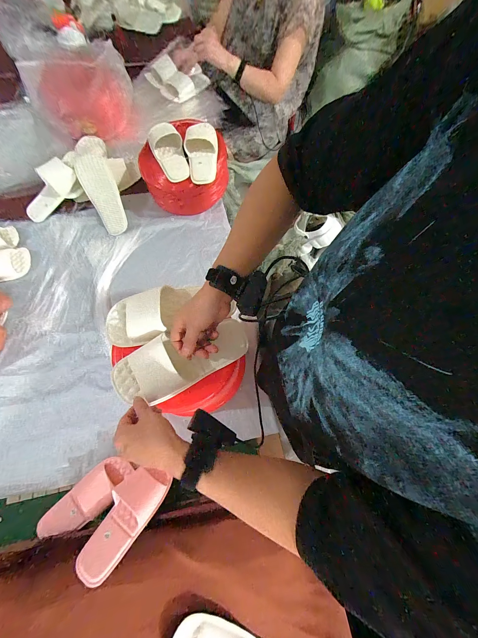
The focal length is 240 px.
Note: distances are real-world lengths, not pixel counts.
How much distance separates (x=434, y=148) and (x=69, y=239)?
0.978 meters

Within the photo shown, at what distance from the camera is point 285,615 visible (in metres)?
0.485

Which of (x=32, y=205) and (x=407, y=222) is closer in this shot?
(x=407, y=222)

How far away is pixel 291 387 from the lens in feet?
1.048

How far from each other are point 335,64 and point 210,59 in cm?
97.3

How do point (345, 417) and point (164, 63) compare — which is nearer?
point (345, 417)

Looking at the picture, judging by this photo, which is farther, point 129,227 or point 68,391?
point 129,227

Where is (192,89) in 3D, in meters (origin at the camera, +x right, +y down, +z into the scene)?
(-0.189, -0.933, 0.977)

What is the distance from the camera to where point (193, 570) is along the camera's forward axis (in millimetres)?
488

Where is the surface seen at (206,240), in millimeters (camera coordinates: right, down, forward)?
(-116, -274, 841)

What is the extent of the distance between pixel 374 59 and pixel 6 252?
2331 millimetres

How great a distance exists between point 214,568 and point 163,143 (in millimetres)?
1129

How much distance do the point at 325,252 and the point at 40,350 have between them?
0.834 m

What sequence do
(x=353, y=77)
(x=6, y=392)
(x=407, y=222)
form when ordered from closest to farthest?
(x=407, y=222), (x=6, y=392), (x=353, y=77)

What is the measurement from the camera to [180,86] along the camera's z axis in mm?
1028

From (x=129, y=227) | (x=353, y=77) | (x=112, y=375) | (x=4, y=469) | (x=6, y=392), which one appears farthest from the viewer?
(x=353, y=77)

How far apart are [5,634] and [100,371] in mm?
511

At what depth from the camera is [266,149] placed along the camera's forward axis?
1231 mm

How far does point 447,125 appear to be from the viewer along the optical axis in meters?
0.177

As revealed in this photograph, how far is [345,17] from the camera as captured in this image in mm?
1388

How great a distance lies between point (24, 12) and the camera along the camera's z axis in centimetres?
99.5

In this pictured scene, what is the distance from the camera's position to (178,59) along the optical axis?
1028 millimetres

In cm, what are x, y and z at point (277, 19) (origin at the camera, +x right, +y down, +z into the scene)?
(13.0, -100.9, 81.0)
